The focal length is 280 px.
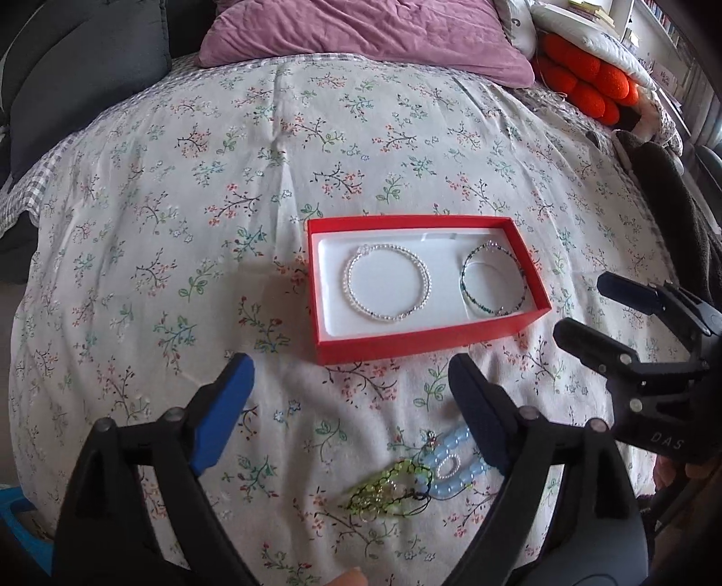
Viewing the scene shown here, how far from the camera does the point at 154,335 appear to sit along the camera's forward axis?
192 mm

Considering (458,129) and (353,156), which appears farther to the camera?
(458,129)

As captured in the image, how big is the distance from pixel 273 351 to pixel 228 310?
0.161 ft

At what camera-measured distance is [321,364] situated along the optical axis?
7.61 inches

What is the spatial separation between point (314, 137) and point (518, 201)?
0.265m

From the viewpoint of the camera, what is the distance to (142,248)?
22.9 cm

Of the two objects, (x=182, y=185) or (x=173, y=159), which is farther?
(x=173, y=159)

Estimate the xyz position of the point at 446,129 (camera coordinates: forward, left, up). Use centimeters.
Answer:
(33.0, -13.8, 21.8)

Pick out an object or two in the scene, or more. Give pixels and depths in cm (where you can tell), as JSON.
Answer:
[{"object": "clear beaded bracelet", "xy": [387, 283]}, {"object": "red box", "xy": [409, 347], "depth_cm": 18.4}, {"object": "orange knitted cushion", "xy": [587, 81]}, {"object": "dark green beaded bracelet", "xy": [493, 284]}, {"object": "pale blue bead bracelet", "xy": [456, 469]}]

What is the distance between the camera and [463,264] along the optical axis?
0.208m

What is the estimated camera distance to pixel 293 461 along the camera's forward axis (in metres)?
0.163

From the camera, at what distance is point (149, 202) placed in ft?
0.830

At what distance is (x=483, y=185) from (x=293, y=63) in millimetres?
363

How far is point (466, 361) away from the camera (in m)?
0.100

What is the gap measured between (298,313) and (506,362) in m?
0.181

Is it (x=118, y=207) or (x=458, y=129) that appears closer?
(x=118, y=207)

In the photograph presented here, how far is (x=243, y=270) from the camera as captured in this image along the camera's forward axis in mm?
221

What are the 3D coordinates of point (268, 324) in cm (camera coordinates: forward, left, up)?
(20.7, 6.2, -3.1)
